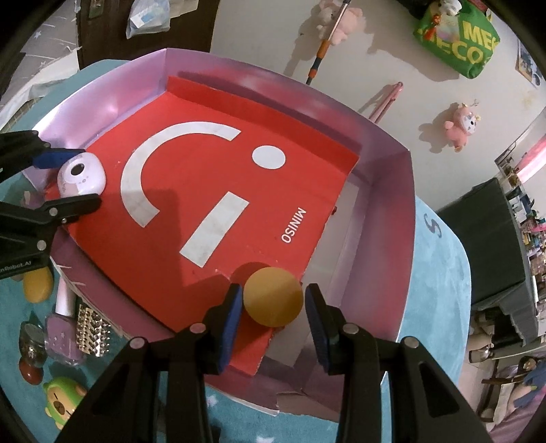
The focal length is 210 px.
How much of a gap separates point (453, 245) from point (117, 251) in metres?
0.408

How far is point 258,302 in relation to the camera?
0.393 feet

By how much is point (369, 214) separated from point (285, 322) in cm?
13.3

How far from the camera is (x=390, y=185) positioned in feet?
0.559

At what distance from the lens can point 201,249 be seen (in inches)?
5.59

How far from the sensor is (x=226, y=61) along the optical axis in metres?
0.160

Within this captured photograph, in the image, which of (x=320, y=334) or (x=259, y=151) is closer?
(x=320, y=334)

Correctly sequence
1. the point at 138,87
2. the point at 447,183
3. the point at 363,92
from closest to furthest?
the point at 138,87, the point at 363,92, the point at 447,183

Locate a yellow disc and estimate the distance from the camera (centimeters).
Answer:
[273,296], 12.3 centimeters

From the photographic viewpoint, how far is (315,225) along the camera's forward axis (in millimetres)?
171

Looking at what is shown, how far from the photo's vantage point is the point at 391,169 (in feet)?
0.584

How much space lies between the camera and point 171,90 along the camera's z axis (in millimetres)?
199

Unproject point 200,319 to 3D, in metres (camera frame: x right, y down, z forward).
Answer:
(-0.047, 0.053, 0.121)

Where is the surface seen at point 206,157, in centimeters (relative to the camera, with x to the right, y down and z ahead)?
(-6.2, -7.3, 17.7)

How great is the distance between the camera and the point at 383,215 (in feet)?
0.530

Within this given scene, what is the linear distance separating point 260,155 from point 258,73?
0.301 ft

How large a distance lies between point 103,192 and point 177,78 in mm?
168

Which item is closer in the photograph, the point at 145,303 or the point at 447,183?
the point at 145,303
